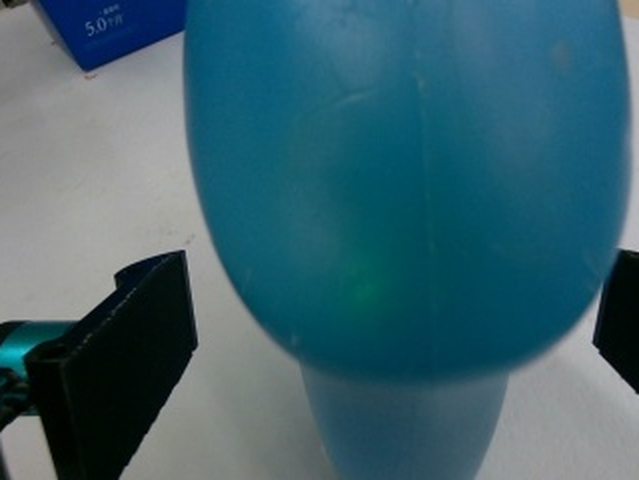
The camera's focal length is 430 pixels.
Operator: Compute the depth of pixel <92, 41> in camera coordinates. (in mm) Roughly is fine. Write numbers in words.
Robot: Three hundred seventy-nine millimetres
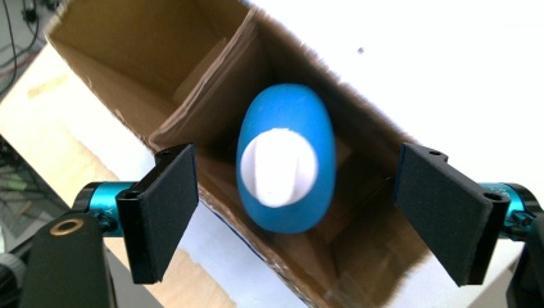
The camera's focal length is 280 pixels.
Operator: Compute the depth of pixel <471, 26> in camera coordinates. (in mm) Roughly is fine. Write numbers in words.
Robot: Two hundred ninety-three millimetres
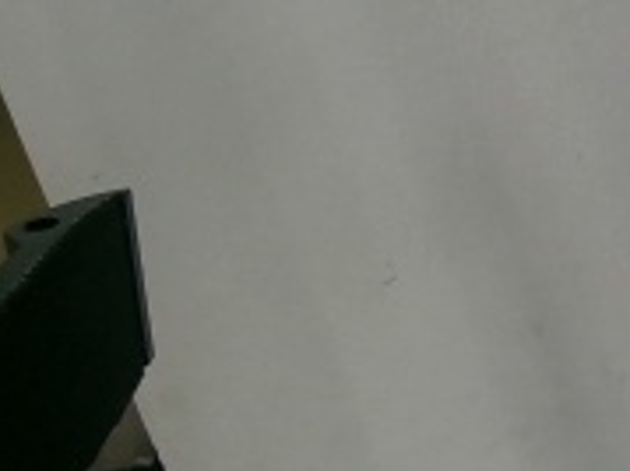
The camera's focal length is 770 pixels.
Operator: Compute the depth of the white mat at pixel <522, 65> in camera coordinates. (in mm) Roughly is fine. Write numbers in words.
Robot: Two hundred fifty-three millimetres
